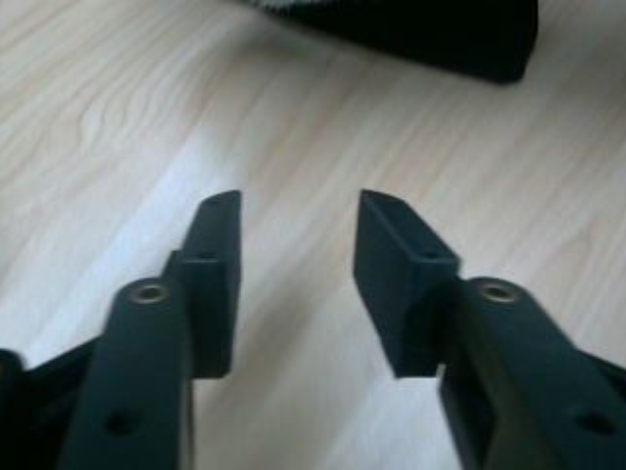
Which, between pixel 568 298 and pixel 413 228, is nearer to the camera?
pixel 413 228

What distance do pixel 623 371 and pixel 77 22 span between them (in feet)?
0.670

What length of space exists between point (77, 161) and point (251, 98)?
6.8cm

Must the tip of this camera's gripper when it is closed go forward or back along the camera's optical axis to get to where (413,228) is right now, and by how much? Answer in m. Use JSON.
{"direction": "back", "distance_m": 0.021}

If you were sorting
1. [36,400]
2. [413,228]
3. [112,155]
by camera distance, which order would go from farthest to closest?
[112,155] > [413,228] > [36,400]

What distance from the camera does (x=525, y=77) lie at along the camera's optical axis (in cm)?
18.9

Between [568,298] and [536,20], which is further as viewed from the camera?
[536,20]

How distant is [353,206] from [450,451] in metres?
0.080

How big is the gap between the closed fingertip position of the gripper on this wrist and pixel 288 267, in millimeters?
28

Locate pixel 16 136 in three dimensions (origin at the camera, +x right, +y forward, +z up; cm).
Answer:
(-10.5, 14.0, 3.5)

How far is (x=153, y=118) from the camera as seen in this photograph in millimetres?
152

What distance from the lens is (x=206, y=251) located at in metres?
0.081

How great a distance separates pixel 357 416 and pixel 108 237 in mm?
94

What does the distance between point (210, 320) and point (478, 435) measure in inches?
1.97

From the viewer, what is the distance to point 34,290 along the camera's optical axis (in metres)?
0.121

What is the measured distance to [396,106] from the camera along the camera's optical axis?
0.171m

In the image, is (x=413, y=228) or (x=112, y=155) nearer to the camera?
(x=413, y=228)

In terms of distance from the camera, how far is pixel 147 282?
7.6 cm

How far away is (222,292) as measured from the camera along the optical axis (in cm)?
8.0

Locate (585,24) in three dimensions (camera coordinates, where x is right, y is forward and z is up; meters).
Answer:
(0.126, 0.210, 0.098)

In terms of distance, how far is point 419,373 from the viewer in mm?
88

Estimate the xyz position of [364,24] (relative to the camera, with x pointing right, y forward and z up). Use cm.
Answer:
(2.1, 18.0, 8.8)

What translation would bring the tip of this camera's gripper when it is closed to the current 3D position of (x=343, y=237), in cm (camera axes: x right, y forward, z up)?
(1.1, 3.3, 0.1)

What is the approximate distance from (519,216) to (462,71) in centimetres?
6.7

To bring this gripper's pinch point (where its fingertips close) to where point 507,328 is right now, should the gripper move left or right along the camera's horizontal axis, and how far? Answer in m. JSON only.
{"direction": "right", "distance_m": 0.031}

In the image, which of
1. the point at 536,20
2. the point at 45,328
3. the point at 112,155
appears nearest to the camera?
the point at 45,328

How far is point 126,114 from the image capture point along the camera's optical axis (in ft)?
0.495
